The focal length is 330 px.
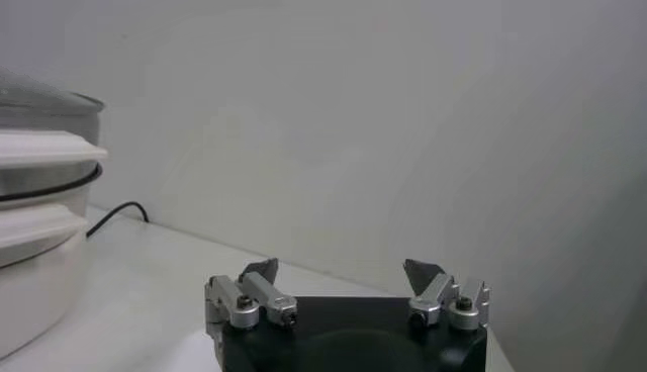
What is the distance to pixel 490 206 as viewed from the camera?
500 mm

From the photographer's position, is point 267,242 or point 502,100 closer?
point 502,100

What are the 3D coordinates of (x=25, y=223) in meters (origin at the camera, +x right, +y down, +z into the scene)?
(-0.218, 0.026, 0.237)

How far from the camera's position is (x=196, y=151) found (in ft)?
1.916

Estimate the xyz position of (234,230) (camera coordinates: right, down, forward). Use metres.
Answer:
(-0.167, 0.078, 0.594)

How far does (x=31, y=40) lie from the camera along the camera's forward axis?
61.8 cm

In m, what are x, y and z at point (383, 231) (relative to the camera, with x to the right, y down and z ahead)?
(0.092, 0.072, 0.540)

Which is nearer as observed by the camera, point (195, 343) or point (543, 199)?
point (195, 343)

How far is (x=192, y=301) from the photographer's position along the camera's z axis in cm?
42.1

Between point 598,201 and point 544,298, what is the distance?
0.542ft

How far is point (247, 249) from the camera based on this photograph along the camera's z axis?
595 millimetres

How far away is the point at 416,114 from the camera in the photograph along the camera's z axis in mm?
500

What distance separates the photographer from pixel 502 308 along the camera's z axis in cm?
52.3

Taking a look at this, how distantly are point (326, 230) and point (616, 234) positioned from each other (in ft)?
1.403

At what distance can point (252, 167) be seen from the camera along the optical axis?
567 mm

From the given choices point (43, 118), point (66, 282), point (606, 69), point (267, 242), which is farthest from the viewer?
point (267, 242)

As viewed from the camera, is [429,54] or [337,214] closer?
[429,54]

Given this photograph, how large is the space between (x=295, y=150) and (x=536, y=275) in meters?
0.424

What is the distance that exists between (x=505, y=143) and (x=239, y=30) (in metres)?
0.450

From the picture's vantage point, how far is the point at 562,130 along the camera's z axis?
463mm

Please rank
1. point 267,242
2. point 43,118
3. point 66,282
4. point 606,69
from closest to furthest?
point 43,118
point 66,282
point 606,69
point 267,242

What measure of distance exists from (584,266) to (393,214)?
29.0cm

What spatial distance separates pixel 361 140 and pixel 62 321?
17.00 inches
